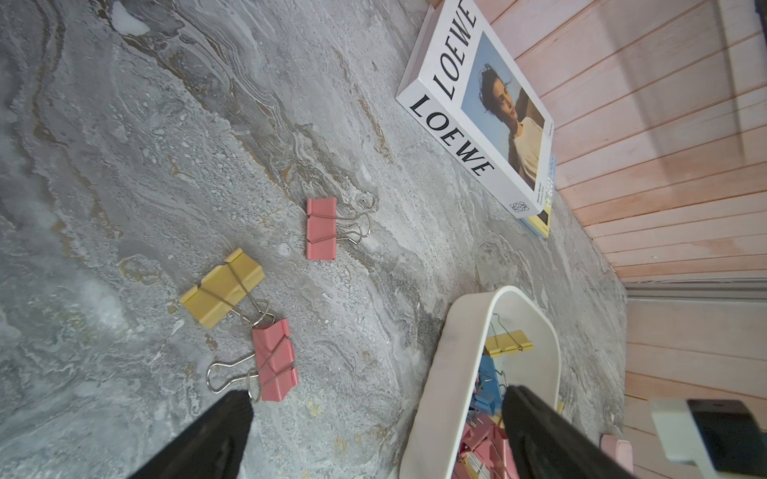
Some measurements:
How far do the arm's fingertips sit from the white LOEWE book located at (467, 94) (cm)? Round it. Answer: 34 cm
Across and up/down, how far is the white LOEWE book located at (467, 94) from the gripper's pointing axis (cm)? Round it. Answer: 11 cm to the right / 9 cm up
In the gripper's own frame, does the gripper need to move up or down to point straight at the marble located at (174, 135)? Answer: Up
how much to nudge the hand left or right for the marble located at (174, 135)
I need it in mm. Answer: 143 mm to the left
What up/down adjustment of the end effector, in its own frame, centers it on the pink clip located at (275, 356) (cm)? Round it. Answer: 7 cm down
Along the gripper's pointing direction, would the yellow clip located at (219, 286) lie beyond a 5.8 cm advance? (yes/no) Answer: Yes
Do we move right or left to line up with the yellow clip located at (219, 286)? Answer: Left
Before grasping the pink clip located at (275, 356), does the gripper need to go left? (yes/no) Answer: Yes
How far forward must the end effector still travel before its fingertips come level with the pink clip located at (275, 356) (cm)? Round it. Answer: 8 cm
